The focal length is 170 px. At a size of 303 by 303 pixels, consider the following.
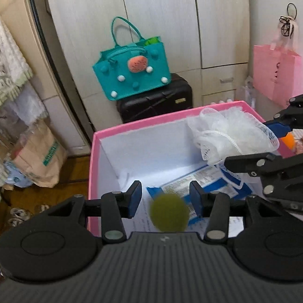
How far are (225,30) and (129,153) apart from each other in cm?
93.4

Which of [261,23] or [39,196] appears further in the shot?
[39,196]

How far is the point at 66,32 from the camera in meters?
0.61

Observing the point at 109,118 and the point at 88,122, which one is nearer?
the point at 109,118

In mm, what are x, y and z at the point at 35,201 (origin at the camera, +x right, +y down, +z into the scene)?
(-885, 382, 1066)

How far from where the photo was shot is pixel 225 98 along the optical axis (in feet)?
3.50

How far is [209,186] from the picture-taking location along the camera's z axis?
23.4 cm

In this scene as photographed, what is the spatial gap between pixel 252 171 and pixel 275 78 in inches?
30.92

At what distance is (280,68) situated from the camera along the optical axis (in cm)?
55.1

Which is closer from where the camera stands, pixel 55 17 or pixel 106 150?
pixel 106 150

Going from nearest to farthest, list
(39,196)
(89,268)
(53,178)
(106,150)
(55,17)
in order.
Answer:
(89,268), (106,150), (55,17), (53,178), (39,196)

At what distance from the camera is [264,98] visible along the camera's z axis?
2.658ft

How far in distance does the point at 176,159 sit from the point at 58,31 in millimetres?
830

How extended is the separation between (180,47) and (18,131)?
4.068 ft

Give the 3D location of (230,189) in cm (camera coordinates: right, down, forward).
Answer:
(11.0, 5.5, 22.3)

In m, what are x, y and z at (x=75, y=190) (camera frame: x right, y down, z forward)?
(-0.530, 0.272, 1.108)

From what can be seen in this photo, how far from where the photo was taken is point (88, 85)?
0.84 meters

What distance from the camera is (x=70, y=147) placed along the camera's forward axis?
48.86 inches

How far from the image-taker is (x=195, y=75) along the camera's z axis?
91.4 centimetres

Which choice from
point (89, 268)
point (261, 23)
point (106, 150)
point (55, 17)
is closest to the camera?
point (89, 268)

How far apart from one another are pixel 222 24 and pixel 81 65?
78.6cm

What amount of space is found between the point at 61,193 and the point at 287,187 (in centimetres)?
129.5

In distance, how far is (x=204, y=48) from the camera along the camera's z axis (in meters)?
0.80
